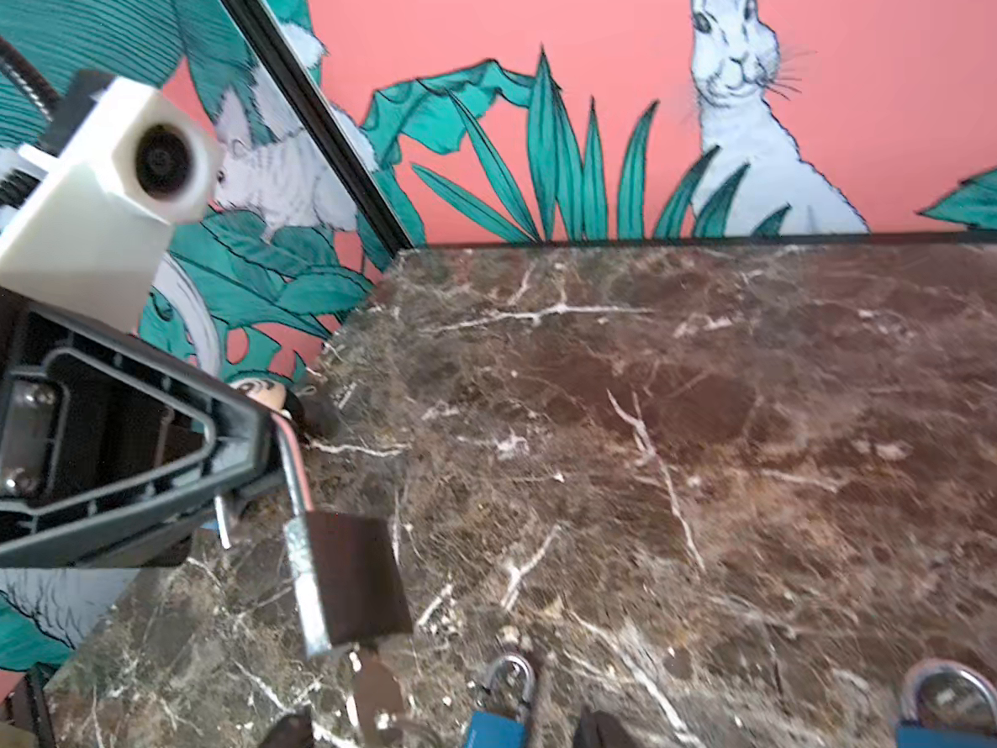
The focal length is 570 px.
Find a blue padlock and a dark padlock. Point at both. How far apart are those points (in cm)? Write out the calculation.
Blue padlock: at (493, 745), depth ≈ 33.8 cm
Dark padlock: at (341, 555), depth ≈ 12.2 cm
Gap across the image ≈ 16.4 cm
Depth gap = 33.8 - 12.2 = 21.6 cm
Straight-line distance = sqrt(gap across the image^2 + depth gap^2) = sqrt(16.4^2 + 21.6^2) = 27.1 cm
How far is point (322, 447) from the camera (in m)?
0.653
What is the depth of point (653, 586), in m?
0.359
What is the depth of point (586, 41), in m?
0.496
